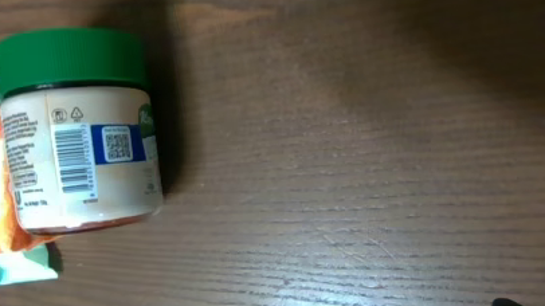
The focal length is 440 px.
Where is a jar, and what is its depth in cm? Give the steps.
Pixel: (75, 109)
Edges: (63, 28), (93, 228)
Size in pixels = √((93 − 63)² + (228 − 28)²) = 202 px
True size ≈ 8.4 cm
Distance from the camera = focal length × true size / size in pixels = 440 × 8.4 / 202 = 18.3 cm
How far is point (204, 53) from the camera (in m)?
0.217
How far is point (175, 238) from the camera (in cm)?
23.6
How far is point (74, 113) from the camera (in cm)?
17.9
